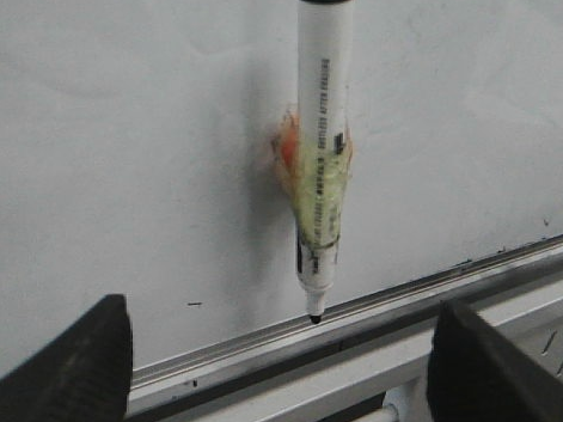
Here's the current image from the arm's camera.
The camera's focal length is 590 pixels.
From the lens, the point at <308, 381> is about 29.6cm away.
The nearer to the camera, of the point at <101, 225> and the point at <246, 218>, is the point at <101, 225>.
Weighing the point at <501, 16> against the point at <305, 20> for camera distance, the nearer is the point at <305, 20>.
